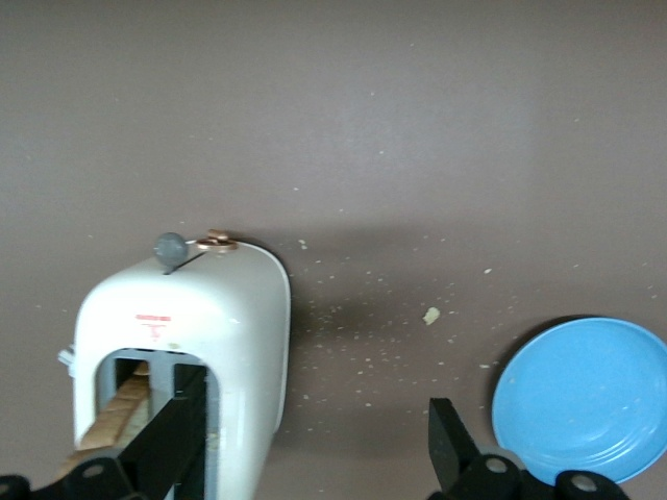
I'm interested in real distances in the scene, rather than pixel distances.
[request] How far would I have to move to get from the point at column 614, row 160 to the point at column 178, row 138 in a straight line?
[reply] About 43.7 centimeters.
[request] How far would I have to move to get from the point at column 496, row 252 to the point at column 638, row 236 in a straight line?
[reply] About 14.6 centimeters.
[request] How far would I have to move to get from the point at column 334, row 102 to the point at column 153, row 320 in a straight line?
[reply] About 26.1 centimeters.
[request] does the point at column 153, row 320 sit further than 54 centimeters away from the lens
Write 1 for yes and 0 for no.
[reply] 0
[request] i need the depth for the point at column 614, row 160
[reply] Estimated at 40.0 centimeters.
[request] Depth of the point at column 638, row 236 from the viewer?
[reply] Close to 41.2 centimeters.
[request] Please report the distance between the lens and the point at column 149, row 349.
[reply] It's about 27.9 centimeters away.
